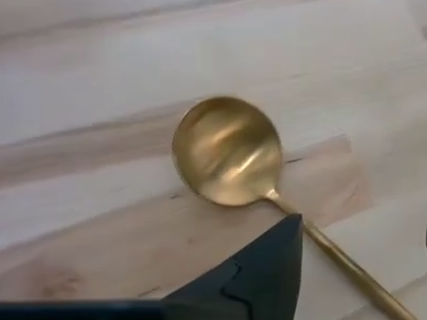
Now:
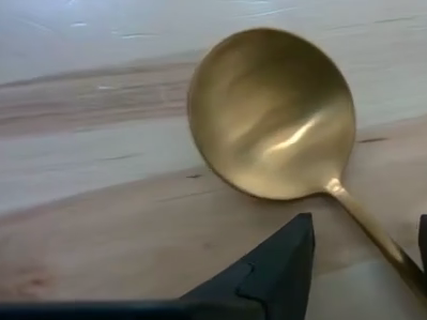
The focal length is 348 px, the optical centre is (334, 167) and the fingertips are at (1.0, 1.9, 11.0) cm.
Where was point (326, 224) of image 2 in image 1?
[267, 218]
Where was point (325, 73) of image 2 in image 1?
[263, 123]
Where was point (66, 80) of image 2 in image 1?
[69, 135]
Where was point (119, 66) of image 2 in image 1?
[108, 122]
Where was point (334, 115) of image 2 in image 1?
[269, 148]
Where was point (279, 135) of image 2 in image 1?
[236, 164]
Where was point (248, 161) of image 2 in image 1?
[214, 184]
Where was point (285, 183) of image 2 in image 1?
[241, 195]
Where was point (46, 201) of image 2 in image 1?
[68, 225]
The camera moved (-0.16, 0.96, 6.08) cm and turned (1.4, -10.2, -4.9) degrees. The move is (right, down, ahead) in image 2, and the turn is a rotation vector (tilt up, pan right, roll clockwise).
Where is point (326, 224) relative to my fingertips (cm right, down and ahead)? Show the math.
Same point in image 1: (267, 218)
Lens distortion: small
With the camera's turn undone = (267, 218) rotated by (-1.4, 10.2, 4.9) degrees = (325, 222)
Parallax in y = 222 - 224 = -2 px, too small to triangulate
Estimated depth ≈ 10.9 cm
Right of the camera = (x - centre x) * depth / focal length = (326 - 334) * 10.9 / 348 = -0.3 cm
Down from the camera = (y - centre y) * depth / focal length = (224 - 167) * 10.9 / 348 = 1.8 cm
Offset = (right, down, depth) - fingertips = (-0.3, 1.8, 10.9) - (1.0, 1.9, 11.0) = (-1.3, -0.1, -0.1) cm
Would closing now pinch that exact spot? yes
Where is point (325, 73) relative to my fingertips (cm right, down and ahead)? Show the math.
Same point in image 1: (263, 123)
Lens distortion: small
With the camera's turn undone = (263, 123) rotated by (-1.4, 10.2, 4.9) degrees = (329, 129)
Parallax in y = 129 - 73 = 56 px
Pixels from centre = 129 - 167 = -38 px
Depth = (focal length * move down - pixels from centre * move ahead) / parallax = (348 * 0.96 - (-38) * 6.08) / 56 = (334.08 - (-231.04)) / 56 = 565.12 / 56 = 10.1 cm
Right of the camera = (x - centre x) * depth / focal length = (325 - 334) * 10.1 / 348 = -0.3 cm
Down from the camera = (y - centre y) * depth / focal length = (73 - 167) * 10.1 / 348 = -2.7 cm
Offset = (right, down, depth) - fingertips = (-0.3, -2.7, 10.1) - (1.0, 1.9, 11.0) = (-1.3, -4.6, -0.9) cm
Would closing now pinch that exact spot? no
